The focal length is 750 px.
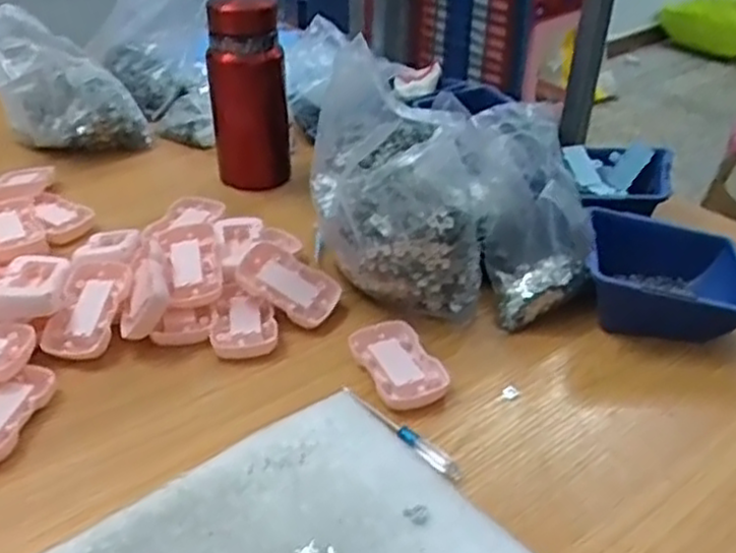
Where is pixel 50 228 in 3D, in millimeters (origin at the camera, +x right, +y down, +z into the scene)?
(-311, -47, 730)

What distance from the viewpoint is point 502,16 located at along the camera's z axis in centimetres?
159.6

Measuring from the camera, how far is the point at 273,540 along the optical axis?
45.7 cm

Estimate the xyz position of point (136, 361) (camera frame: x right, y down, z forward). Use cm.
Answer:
(-18.6, 6.8, 59.9)

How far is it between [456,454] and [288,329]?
0.182 m

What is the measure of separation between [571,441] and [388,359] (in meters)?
0.148

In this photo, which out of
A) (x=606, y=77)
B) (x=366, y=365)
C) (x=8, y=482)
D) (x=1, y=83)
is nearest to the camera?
(x=8, y=482)

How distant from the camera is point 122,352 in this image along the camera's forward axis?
603mm

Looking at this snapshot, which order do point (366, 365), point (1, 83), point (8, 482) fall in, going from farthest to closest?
point (1, 83) > point (366, 365) > point (8, 482)

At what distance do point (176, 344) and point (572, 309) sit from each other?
330 millimetres

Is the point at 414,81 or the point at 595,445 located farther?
the point at 414,81

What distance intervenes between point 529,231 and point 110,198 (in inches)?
19.31

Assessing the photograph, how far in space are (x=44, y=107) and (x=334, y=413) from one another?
22.27 inches

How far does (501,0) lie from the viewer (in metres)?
1.590

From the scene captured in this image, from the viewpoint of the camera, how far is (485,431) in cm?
54.3

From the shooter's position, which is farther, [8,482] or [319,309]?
[319,309]

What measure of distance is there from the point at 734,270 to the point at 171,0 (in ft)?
2.489

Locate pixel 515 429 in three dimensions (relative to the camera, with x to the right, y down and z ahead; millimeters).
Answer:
(108, 112, 548)

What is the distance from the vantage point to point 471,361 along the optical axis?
0.612m

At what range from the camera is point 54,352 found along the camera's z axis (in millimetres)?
591

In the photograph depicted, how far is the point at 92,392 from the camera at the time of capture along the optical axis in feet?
1.859

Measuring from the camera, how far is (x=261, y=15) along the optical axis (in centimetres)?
74.2

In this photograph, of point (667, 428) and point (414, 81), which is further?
point (414, 81)
